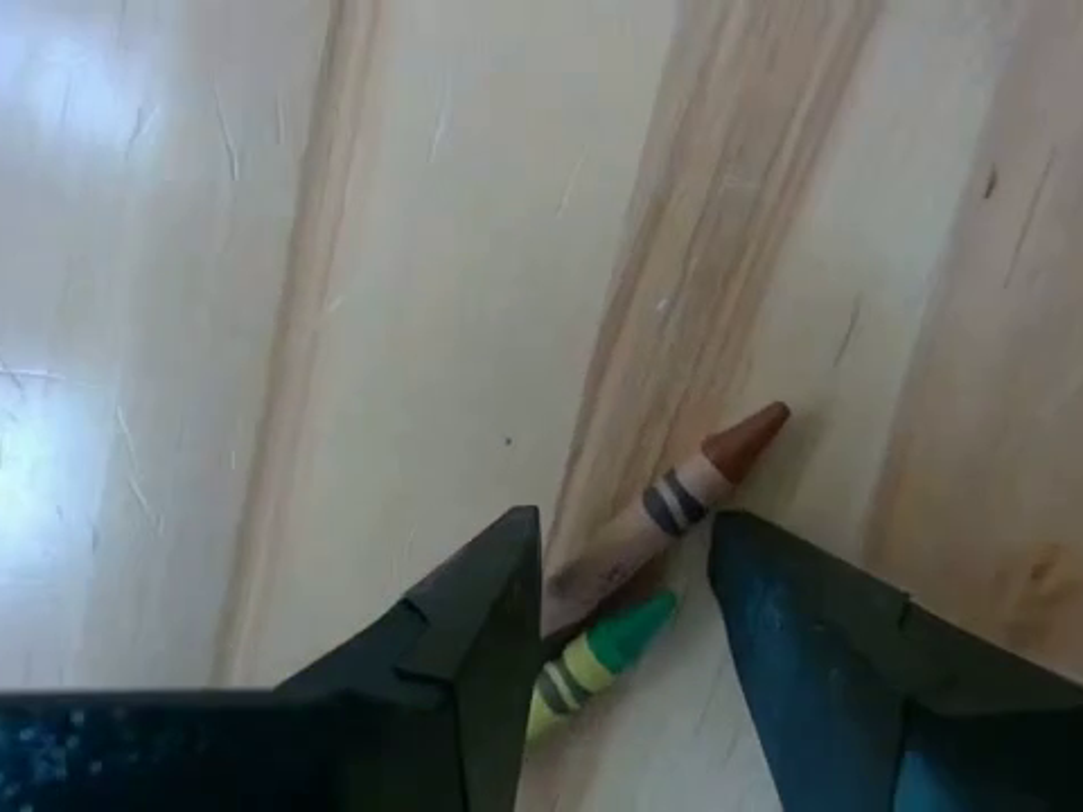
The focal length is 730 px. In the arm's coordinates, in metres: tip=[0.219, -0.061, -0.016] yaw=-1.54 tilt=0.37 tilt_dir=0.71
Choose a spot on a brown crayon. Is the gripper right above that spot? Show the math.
Brown crayon: pixel (687, 490)
Where the gripper would land: (635, 541)
Error right in the picture ≈ 0.008 m
Error up in the picture ≈ 0.009 m
Picture right, in the arm's axes = (cos(yaw), sin(yaw)) = (cos(-1.54), sin(-1.54)) = (0.031, -1.000)
Picture up, in the arm's axes = (-sin(yaw), cos(yaw)) = (1.000, 0.031)
Move = error right × picture right + error up × picture up = 0.008 × (0.031, -1.000) + 0.009 × (1.000, 0.031) = (0.009, -0.008) m
Target = tip + move = (0.219, -0.061) + (0.009, -0.008) = (0.228, -0.069) m
Distance to move = √(0.009² + (-0.008)²) = 0.012 m
Lined up (within 0.02 m)? 0.012 < 0.02, so yes
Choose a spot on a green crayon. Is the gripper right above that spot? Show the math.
Green crayon: pixel (603, 657)
Where the gripper would land: (635, 541)
Error right in the picture ≈ -0.003 m
Error up in the picture ≈ -0.016 m
Picture right, in the arm's axes = (cos(yaw), sin(yaw)) = (cos(-1.54), sin(-1.54)) = (0.031, -1.000)
Picture up, in the arm's axes = (-sin(yaw), cos(yaw)) = (1.000, 0.031)
Move = error right × picture right + error up × picture up = -0.003 × (0.031, -1.000) + (-0.016) × (1.000, 0.031) = (-0.016, 0.003) m
Target = tip + move = (0.219, -0.061) + (-0.016, 0.003) = (0.203, -0.058) m
Distance to move = √((-0.016)² + 0.003²) = 0.016 m
Lined up (within 0.02 m)? 0.016 < 0.02, so yes
